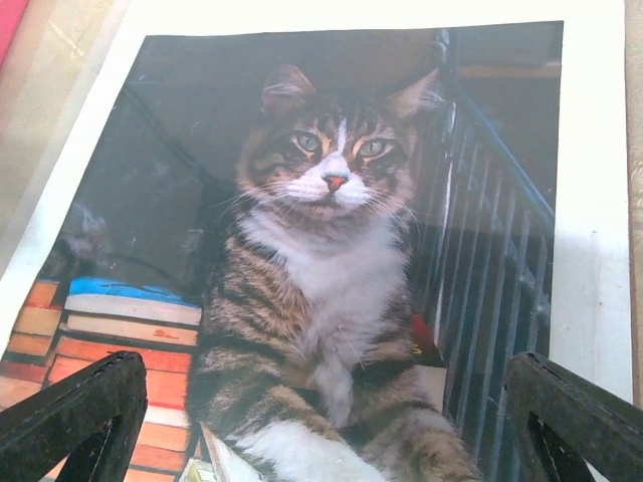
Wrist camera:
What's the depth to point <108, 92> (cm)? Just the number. 26.2
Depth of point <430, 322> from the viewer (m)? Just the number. 0.160
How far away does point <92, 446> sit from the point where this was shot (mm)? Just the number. 80
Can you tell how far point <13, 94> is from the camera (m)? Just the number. 0.292
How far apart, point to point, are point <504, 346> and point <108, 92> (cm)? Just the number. 27.9
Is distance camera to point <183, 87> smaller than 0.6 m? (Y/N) Y
